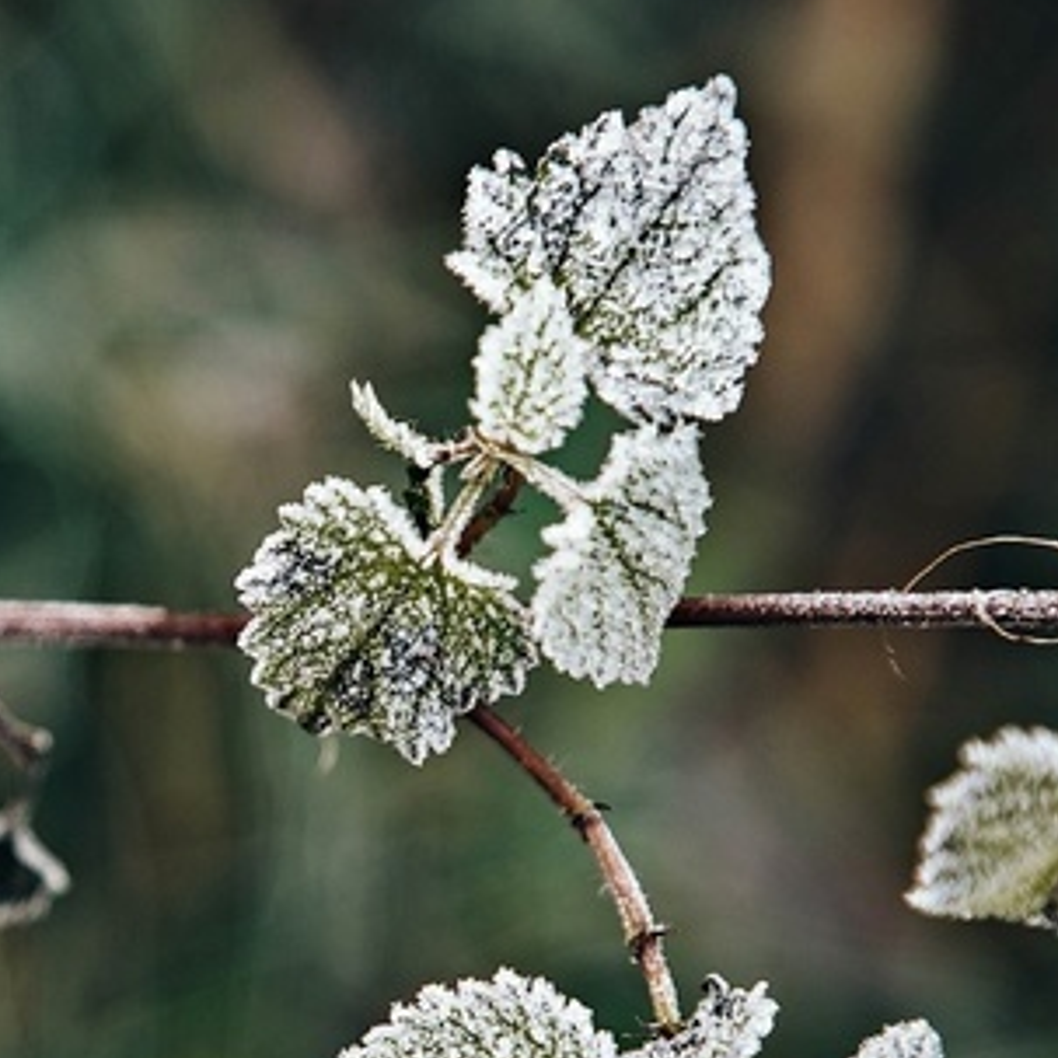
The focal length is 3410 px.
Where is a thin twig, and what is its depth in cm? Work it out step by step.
Pixel: (598, 853)
Edges: (487, 707), (679, 1028)
Apparent size = sqrt((679 - 487)^2 + (1028 - 707)^2) = 374 px
Real size: about 2.8 cm
Distance from the camera = focal length * real size / apparent size = 3410 * 2.8 / 374 = 25.5 cm
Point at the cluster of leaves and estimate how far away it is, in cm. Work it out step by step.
Pixel: (560, 336)
Edges: (357, 728), (735, 92)
Apparent size = sqrt((735 - 357)^2 + (728 - 92)^2) = 740 px
Real size: about 5.5 cm
Distance from the camera = focal length * real size / apparent size = 3410 * 5.5 / 740 = 25.3 cm
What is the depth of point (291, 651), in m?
0.253
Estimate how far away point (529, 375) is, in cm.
25.2
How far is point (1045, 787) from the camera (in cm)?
25.0
